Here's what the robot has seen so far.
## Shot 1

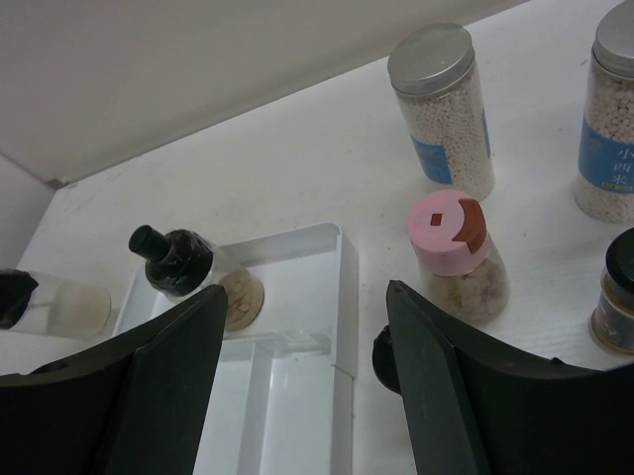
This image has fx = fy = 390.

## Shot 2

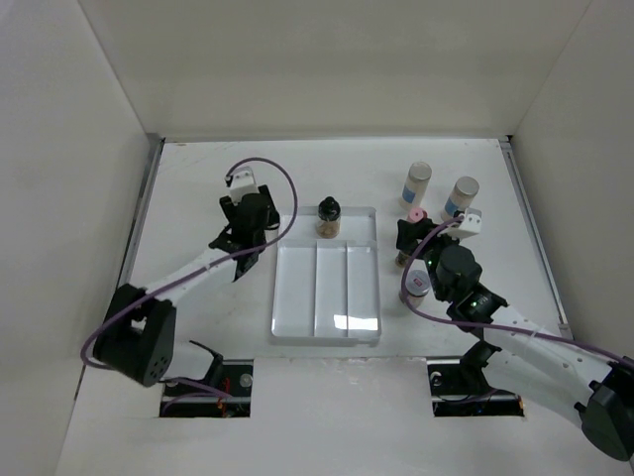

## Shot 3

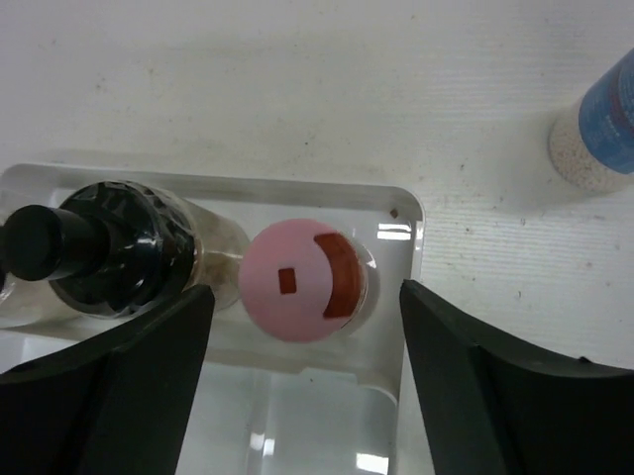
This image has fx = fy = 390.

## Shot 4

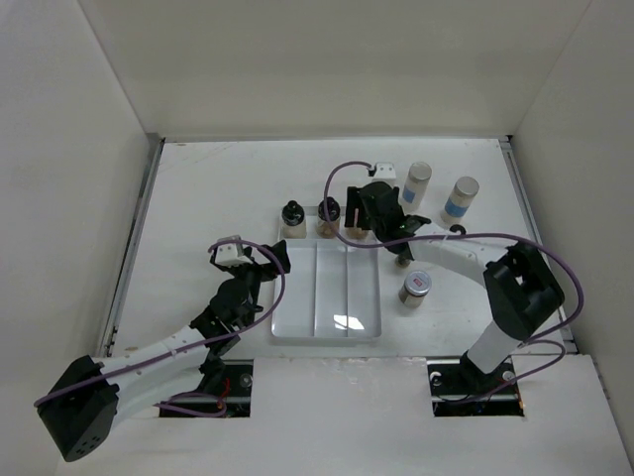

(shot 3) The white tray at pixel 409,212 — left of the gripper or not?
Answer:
No.
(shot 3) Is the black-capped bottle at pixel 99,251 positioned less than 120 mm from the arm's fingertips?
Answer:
Yes.
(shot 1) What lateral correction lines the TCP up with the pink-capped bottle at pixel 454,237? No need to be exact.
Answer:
86 mm to the right.
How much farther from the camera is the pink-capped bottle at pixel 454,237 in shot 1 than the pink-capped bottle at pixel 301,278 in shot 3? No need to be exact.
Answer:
89 mm.
